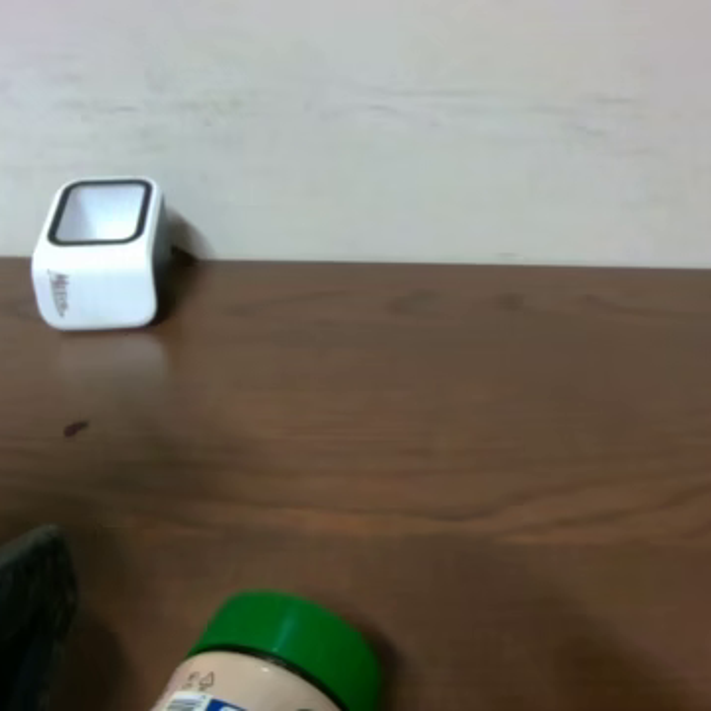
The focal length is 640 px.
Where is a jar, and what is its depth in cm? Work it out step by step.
Position in the image: (281, 658)
Edges: (190, 650), (372, 650)
Size in pixels = 372 - 190 = 182 px
Real size ~ 6.0 cm
Depth = focal length * real size / size in pixels = 640 * 6.0 / 182 = 21.1 cm
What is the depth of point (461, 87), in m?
0.54
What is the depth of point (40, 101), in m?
0.55
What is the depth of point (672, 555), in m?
0.31
